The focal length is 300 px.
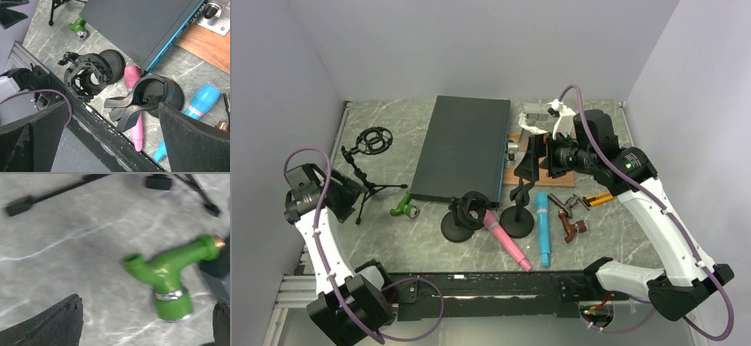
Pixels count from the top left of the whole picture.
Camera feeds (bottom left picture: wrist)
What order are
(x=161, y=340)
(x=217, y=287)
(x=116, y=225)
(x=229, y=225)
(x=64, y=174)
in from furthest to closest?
(x=161, y=340), (x=229, y=225), (x=217, y=287), (x=116, y=225), (x=64, y=174)

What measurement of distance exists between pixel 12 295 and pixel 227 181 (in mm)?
236

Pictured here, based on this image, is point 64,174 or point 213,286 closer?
point 64,174

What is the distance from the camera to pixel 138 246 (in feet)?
0.96

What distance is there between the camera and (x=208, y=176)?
0.962 ft

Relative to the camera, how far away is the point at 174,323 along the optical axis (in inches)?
13.65

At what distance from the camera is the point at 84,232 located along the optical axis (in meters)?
0.27

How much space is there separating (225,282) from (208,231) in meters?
0.07

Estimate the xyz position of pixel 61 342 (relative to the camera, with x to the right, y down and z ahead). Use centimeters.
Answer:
(-2.0, 3.2, 11.8)

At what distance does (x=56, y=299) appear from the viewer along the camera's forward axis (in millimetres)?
282

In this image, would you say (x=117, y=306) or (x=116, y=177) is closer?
(x=116, y=177)

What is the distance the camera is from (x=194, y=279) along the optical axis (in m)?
0.33

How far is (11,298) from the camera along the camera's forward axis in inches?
10.51

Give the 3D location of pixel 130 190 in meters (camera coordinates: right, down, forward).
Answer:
(0.015, -0.063, 0.270)

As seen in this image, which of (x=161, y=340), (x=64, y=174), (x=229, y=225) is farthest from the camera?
(x=161, y=340)

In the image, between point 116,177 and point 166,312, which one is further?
point 166,312

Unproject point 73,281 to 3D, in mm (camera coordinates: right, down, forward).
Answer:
(-36, 20, 282)

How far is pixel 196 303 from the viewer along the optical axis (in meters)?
0.35

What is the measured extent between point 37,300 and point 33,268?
0.03m

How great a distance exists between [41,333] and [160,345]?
0.27 m

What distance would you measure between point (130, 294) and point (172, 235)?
0.247 ft

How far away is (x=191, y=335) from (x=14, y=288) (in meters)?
0.22

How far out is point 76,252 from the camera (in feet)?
0.90
